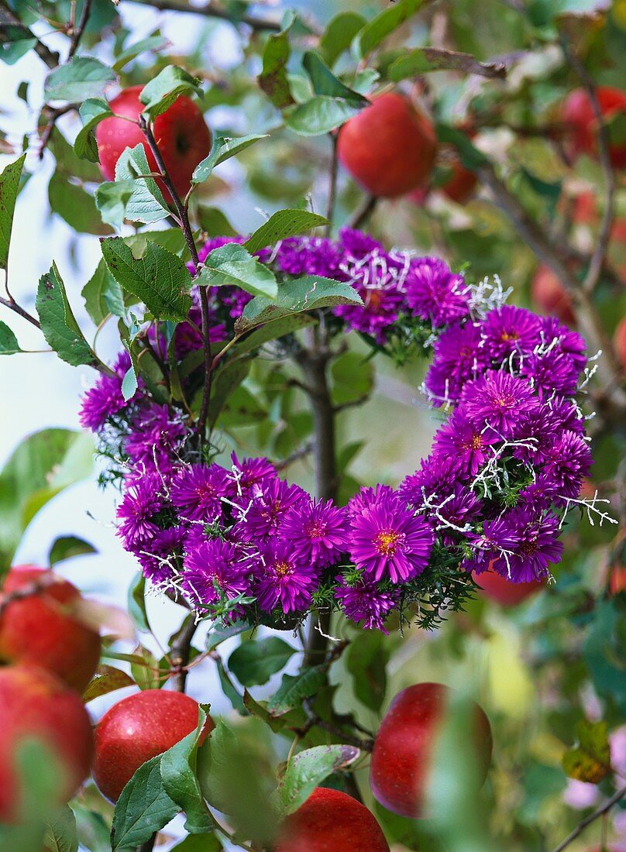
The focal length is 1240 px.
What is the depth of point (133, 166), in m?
0.619
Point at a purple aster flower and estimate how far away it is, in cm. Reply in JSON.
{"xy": [390, 542], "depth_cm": 57.8}
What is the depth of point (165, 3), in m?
0.949
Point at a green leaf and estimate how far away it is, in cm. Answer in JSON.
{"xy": [298, 300], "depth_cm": 60.9}
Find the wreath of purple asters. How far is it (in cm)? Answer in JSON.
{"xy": [378, 527], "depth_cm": 58.1}
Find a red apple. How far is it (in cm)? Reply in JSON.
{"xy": [416, 747], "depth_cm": 66.3}
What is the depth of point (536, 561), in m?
0.604
